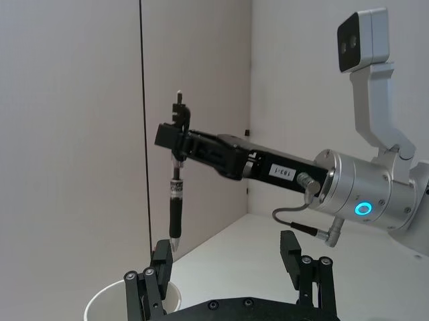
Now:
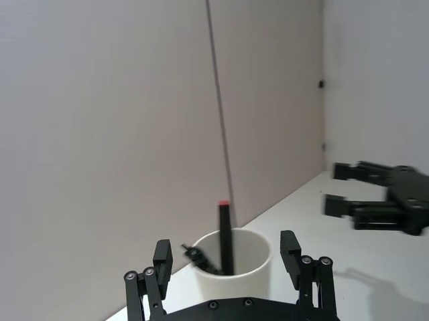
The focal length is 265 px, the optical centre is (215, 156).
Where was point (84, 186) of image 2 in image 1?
out of view
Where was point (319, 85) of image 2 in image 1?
[245, 133]
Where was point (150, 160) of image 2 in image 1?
[59, 198]
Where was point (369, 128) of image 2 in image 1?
hidden
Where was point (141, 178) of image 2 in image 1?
[45, 219]
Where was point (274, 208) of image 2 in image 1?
[197, 252]
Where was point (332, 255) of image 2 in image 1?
hidden
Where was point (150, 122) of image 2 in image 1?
[64, 157]
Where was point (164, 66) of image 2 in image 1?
[88, 100]
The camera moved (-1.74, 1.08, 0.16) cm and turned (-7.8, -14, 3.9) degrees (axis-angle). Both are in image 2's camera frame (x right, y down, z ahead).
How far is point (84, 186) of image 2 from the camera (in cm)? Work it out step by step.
In image 1: out of view, so can't triangulate
Depth: about 31.3 cm
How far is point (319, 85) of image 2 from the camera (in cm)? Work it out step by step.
In image 1: (245, 133)
Lens distortion: small
With the camera's turn undone = (245, 133) rotated by (7.8, 14, -3.9) degrees = (312, 89)
Disparity in x = 312 - 319 = -7 px, too small to triangulate
Depth: about 69.8 cm
